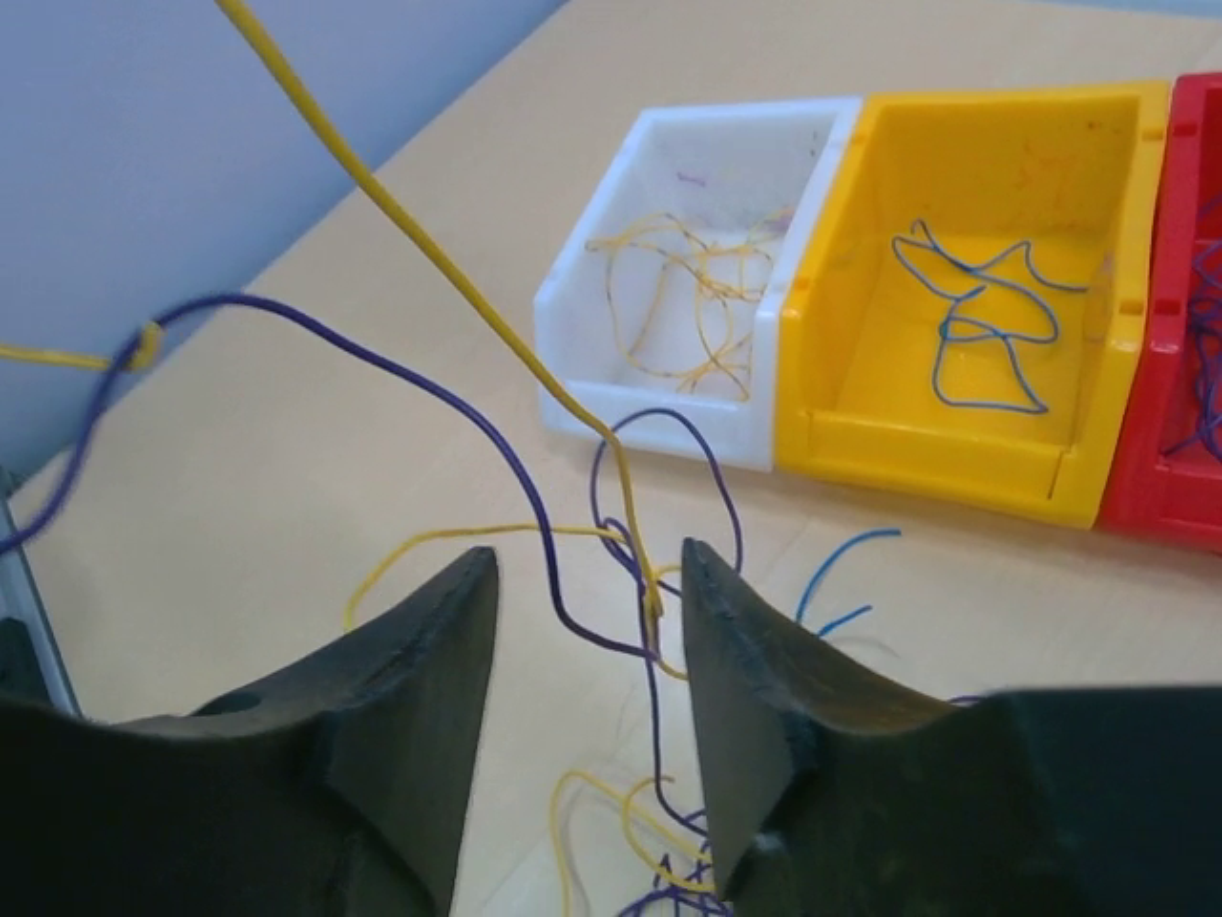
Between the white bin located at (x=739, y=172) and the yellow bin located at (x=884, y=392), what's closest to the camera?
The yellow bin is closer.

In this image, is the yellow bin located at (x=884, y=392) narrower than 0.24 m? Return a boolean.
True

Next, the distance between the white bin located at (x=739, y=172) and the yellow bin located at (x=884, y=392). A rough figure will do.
About 0.15 m.

